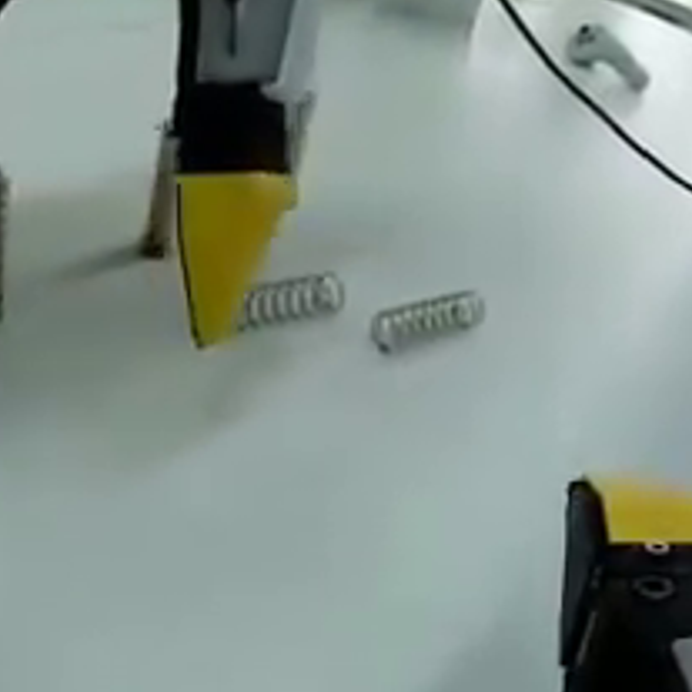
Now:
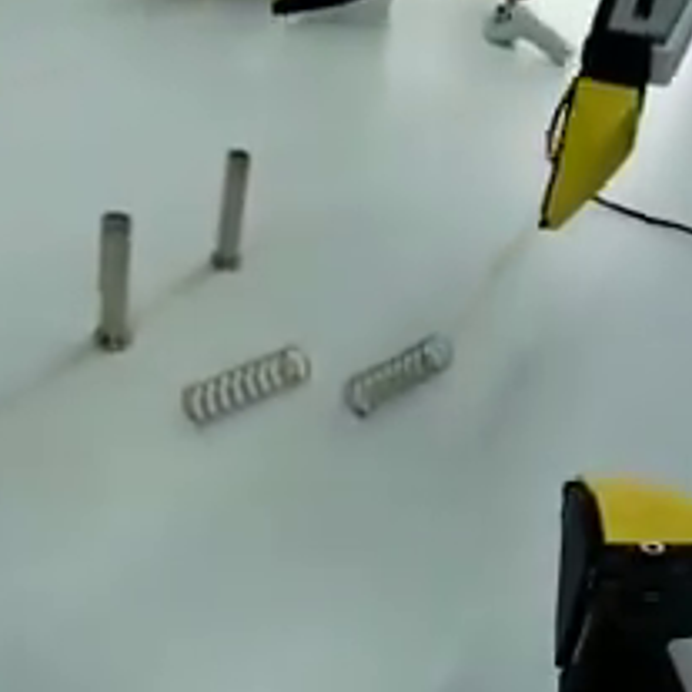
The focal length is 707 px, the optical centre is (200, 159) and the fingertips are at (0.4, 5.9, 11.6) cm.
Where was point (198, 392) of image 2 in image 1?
[232, 302]
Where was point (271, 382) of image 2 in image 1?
[303, 305]
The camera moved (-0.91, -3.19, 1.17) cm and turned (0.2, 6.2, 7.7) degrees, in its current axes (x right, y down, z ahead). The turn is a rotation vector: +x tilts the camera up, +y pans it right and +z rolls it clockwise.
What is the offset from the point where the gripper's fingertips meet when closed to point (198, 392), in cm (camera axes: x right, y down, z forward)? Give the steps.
Match in image 1: (232, 302)
Lens distortion: too large to triangulate
Depth ≈ 25.1 cm
Right of the camera ≈ 0.0 cm
Down from the camera ≈ 8.6 cm
From the fingertips = (right, down, depth) − fingertips = (0.0, 8.6, 25.1) − (0.4, 5.9, 11.6) = (-0.4, 2.7, 13.5) cm
Between the fingers? no
